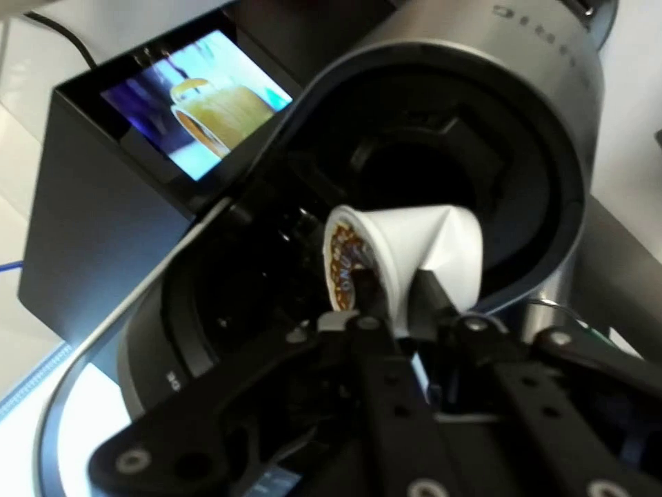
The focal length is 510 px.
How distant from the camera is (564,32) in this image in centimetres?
20.3

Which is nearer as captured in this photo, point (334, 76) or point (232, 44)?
point (334, 76)

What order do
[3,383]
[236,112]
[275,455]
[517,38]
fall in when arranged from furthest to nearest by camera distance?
[3,383] → [236,112] → [517,38] → [275,455]

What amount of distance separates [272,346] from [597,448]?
6.5 centimetres

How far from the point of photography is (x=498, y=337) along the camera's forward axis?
12.5cm

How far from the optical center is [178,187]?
220 millimetres

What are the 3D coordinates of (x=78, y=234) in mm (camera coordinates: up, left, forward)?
(8, 138, 268)

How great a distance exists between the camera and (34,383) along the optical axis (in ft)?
2.381

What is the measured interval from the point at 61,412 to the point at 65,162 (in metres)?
0.114

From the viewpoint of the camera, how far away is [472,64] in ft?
0.541

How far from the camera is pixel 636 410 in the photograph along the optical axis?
0.106 meters

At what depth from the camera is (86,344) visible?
0.643ft

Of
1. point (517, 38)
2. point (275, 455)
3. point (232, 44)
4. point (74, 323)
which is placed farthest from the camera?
point (74, 323)

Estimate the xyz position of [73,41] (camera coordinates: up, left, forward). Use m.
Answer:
(0.269, 0.336, 0.641)

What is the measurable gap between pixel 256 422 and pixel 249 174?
0.153 m

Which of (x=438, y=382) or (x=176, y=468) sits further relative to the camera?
(x=438, y=382)

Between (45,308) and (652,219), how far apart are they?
0.515 meters

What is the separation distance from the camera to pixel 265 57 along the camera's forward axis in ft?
0.970

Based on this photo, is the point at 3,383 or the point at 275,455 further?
the point at 3,383

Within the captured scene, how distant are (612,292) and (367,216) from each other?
0.326 meters

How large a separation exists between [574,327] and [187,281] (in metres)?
0.285

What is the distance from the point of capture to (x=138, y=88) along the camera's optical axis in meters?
0.232

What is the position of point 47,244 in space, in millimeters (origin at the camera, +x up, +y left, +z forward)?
(2, 168, 291)
